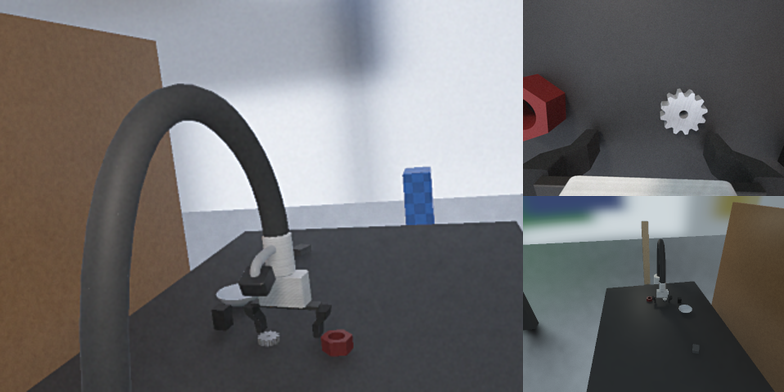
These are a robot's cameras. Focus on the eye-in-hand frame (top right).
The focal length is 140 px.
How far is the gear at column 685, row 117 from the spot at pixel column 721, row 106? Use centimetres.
About 3.0 centimetres.
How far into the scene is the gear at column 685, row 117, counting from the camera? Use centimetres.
Its depth is about 10.4 centimetres.
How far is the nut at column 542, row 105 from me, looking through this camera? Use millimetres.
Roughly 90 millimetres from the viewpoint.
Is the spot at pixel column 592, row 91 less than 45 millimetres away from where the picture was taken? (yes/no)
no
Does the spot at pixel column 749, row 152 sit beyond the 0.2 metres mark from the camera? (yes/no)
no
